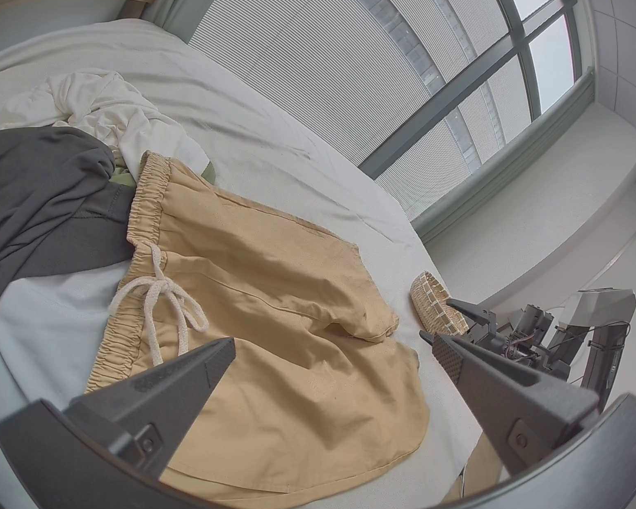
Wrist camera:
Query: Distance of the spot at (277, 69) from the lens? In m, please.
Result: 0.837 metres
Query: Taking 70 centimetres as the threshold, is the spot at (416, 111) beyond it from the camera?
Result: yes
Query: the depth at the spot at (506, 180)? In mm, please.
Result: 1411 millimetres
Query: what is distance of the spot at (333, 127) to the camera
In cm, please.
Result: 115.7 centimetres
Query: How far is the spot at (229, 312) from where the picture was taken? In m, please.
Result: 0.200 metres
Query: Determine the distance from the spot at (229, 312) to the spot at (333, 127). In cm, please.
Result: 127.9 centimetres
